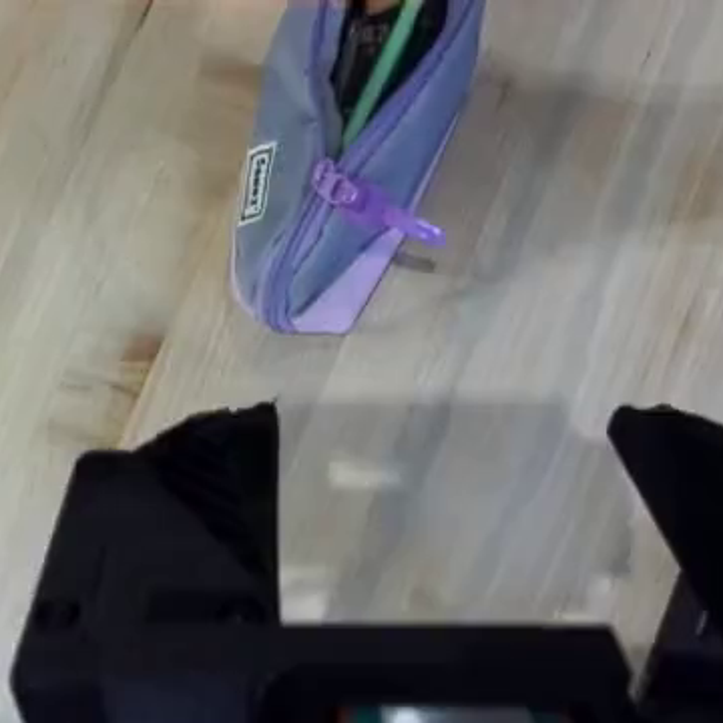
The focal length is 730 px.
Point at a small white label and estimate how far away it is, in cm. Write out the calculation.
Position in the image: (260, 159)
Edge pixels: (249, 221), (262, 146)
Apparent size = sqrt((262 - 249)^2 + (221 - 146)^2) = 76 px
True size: about 3.7 cm
Distance from the camera = focal length * true size / apparent size = 730 * 3.7 / 76 = 35.5 cm
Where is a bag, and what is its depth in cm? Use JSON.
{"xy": [328, 219], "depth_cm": 31.2}
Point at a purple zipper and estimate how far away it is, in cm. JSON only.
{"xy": [358, 151], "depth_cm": 30.2}
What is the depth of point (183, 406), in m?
0.397
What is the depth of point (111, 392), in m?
0.403
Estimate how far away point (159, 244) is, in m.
0.410
